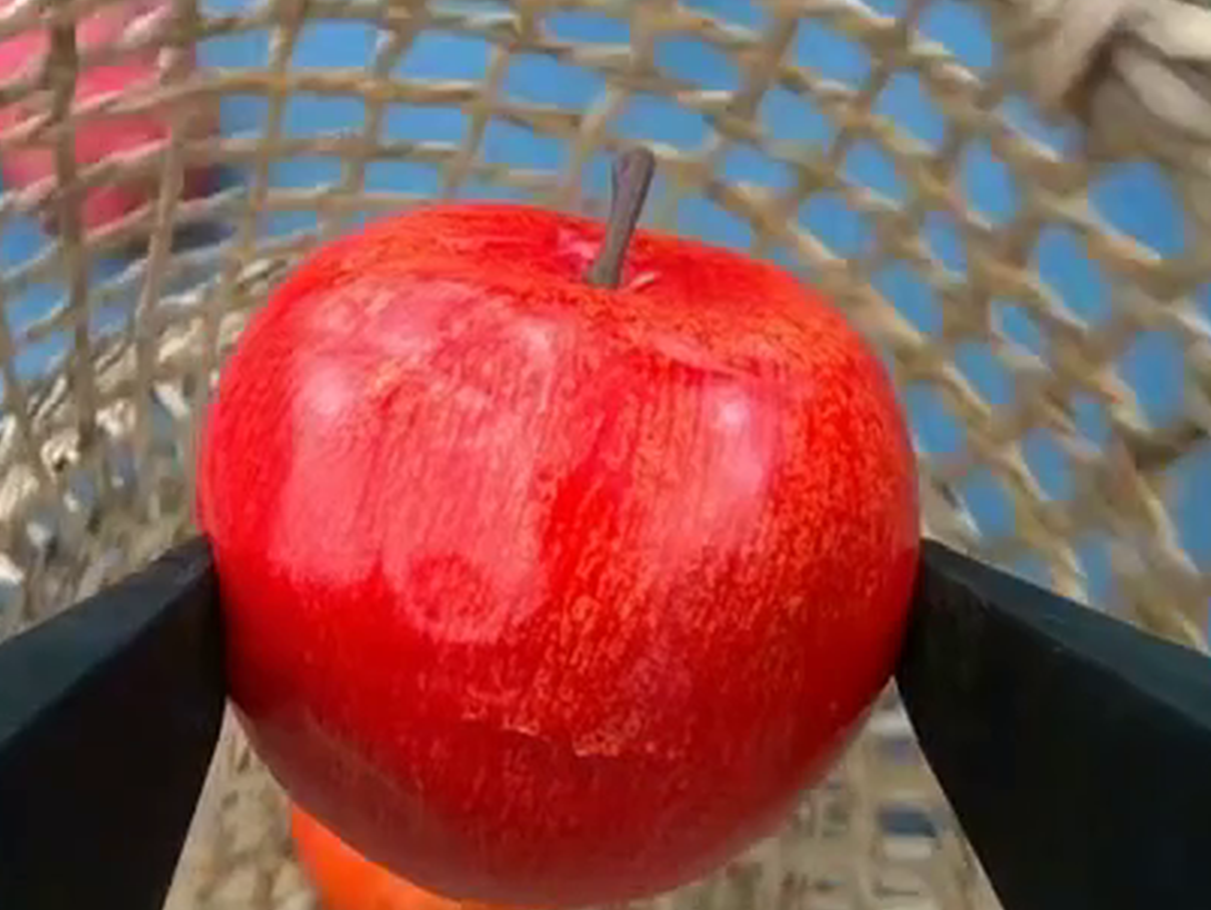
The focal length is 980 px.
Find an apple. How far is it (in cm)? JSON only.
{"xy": [558, 552], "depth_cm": 8.4}
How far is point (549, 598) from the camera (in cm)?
8.3
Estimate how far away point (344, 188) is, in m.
0.28
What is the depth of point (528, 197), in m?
0.28
